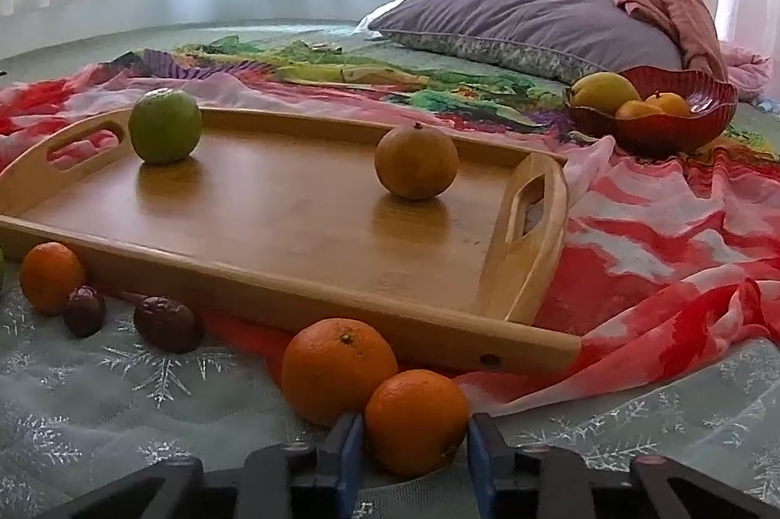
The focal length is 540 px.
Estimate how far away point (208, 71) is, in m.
0.69
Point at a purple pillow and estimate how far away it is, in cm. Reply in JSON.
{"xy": [520, 16], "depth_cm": 93.3}
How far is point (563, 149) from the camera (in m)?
0.50
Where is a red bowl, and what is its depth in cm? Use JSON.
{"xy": [656, 135], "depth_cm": 50.9}
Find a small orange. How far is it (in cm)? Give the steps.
Location: (416, 416)
Edges: (386, 469), (440, 375)
Span in the image = √((440 - 386)² + (469 - 375)²) = 108 px
Actual span ≈ 3.0 cm
Depth = focal length × actual span / span in the image = 540 × 3.0 / 108 = 15.0 cm
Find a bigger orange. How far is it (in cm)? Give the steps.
Location: (337, 361)
Edges: (295, 411), (370, 325)
Span in the image = √((370 - 295)² + (411 - 325)²) = 114 px
Actual span ≈ 3.9 cm
Depth = focal length × actual span / span in the image = 540 × 3.9 / 114 = 18.5 cm
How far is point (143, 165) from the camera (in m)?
0.36
